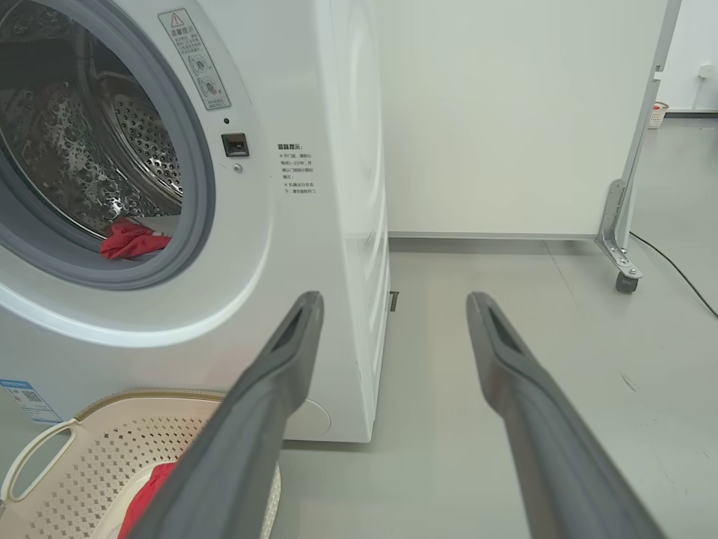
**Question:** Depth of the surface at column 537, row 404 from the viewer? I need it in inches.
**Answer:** around 2.7 inches

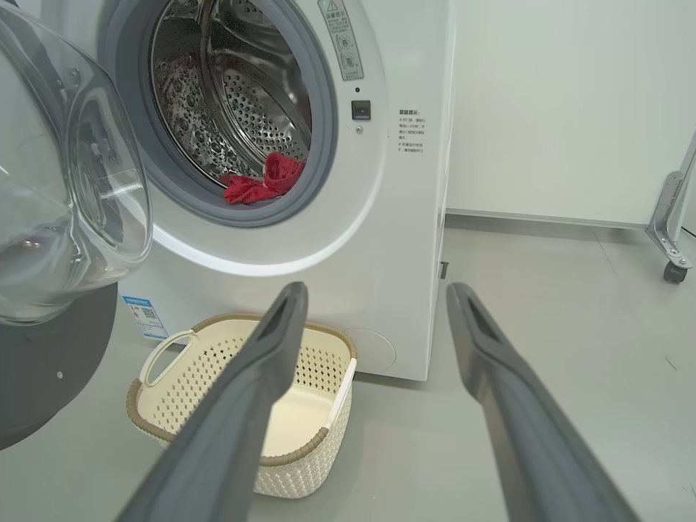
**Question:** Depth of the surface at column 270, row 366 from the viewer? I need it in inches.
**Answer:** around 3.1 inches

